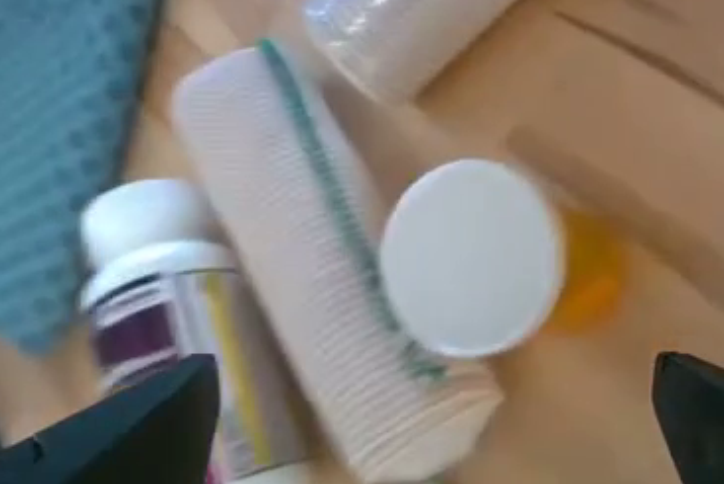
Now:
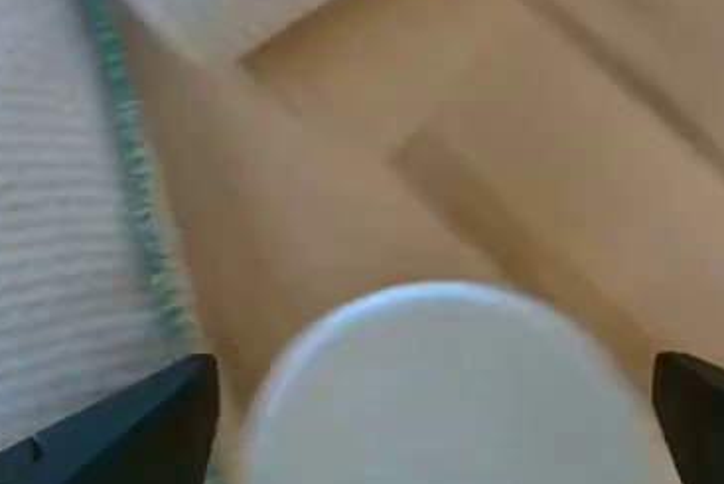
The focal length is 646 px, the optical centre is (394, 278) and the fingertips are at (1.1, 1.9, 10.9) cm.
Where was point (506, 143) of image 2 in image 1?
[575, 121]
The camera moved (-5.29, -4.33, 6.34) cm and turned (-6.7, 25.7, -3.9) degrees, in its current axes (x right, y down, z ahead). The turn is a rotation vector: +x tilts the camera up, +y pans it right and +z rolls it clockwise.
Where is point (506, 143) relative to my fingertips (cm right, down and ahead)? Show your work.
Same point in image 1: (575, 121)
Lens distortion: small
With the camera's turn undone = (575, 121) rotated by (6.7, -25.7, 3.9) degrees = (294, 46)
Disparity in x = 294 - 506 = -212 px
Pixels from centre = 294 - 394 = -100 px
Depth = (focal length * move right - pixels from centre * move ahead) / disparity = (646 * (-5.29) - (-100) * 6.34) / (-212) = (-3417.34 - (-634)) / (-212) = -2783.34 / (-212) = 13.1 cm
Right of the camera = (x - centre x) * depth / focal length = (506 - 394) * 13.1 / 646 = 2.3 cm
Down from the camera = (y - centre y) * depth / focal length = (143 - 278) * 13.1 / 646 = -2.7 cm
From the fingertips = (right, down, depth) - fingertips = (2.3, -2.7, 13.1) - (1.1, 1.9, 10.9) = (1.2, -4.6, 2.2) cm
Would closing now pinch that exact spot? no
